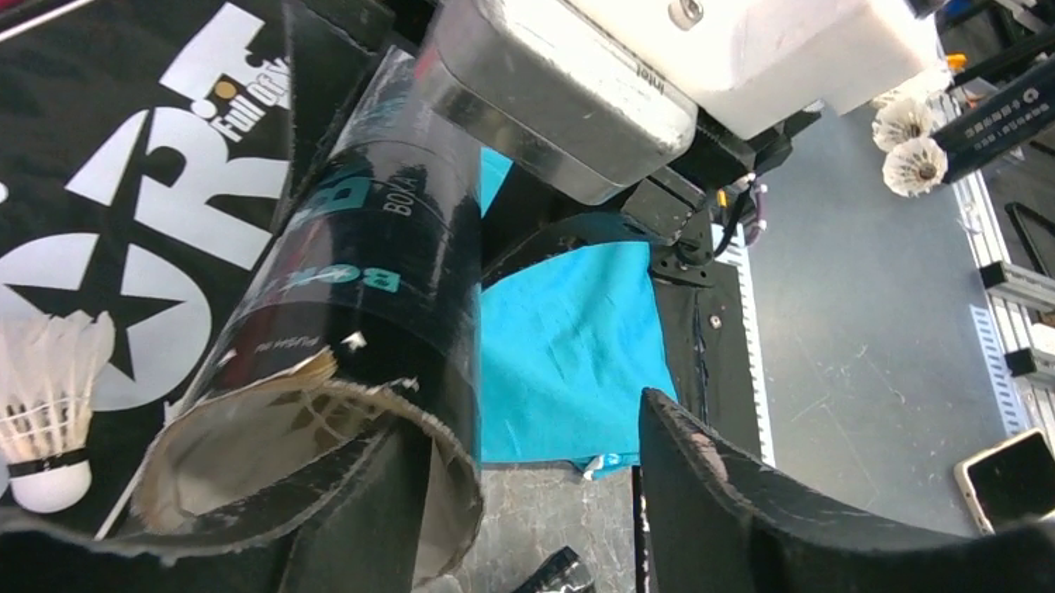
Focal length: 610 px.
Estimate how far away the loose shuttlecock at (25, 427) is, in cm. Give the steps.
Actual span: about 8.2 cm
Edges: (25, 316), (25, 509)
Span in pixels = 509 - 316 = 193 px
Distance from the camera = focal length * actual span / span in pixels = 610 * 8.2 / 193 = 25.9 cm
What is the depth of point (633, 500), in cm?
41.8
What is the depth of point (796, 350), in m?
0.540
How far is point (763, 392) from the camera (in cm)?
50.3
